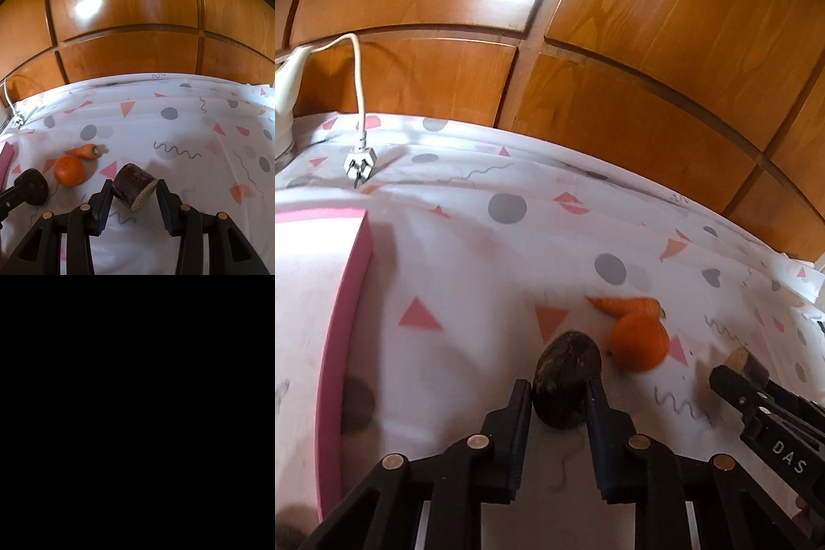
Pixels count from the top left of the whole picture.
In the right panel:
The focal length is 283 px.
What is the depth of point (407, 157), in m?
0.242
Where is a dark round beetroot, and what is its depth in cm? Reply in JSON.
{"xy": [565, 377], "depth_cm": 11.8}
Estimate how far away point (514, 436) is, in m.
0.080
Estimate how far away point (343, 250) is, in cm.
13.6
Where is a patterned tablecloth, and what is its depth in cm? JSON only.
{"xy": [476, 278], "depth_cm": 17.5}
